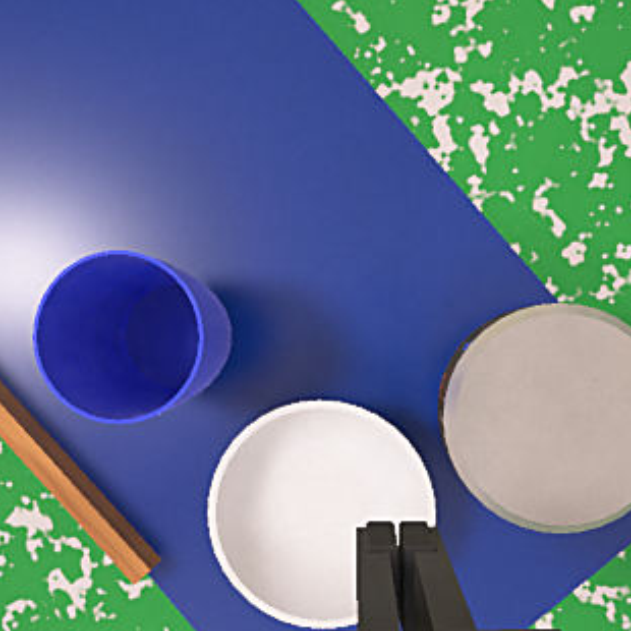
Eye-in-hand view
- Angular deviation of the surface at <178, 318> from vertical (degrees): 90
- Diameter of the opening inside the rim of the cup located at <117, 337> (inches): 2.1
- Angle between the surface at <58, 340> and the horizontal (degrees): 89
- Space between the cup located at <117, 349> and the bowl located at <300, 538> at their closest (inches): 0.9
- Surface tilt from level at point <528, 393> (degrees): 0
